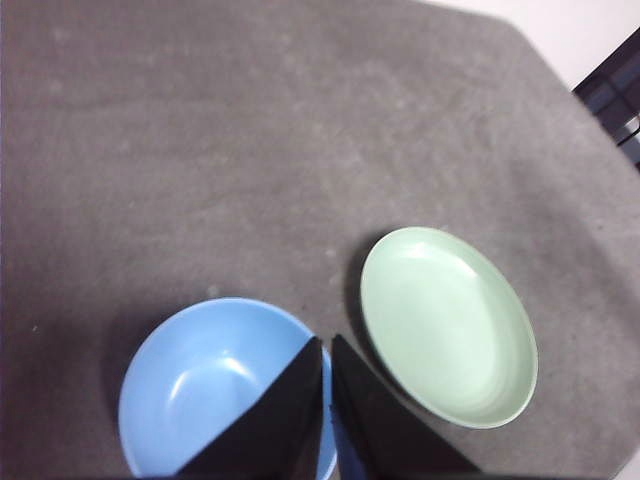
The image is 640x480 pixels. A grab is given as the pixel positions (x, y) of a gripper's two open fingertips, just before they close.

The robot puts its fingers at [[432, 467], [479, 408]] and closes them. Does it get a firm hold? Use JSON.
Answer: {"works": false, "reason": "slips"}

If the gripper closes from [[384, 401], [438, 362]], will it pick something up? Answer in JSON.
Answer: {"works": true}

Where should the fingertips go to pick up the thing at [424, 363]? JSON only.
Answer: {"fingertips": [[369, 380], [421, 334]]}

